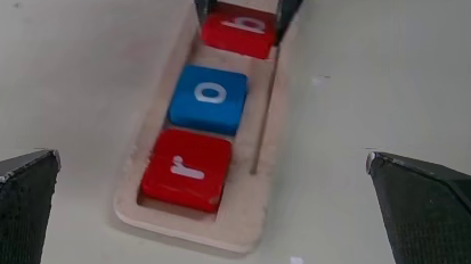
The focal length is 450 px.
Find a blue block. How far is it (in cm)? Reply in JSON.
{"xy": [208, 102], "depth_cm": 19.3}
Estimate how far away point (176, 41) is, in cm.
22.2
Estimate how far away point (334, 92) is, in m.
0.209
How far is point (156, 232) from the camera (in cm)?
16.6
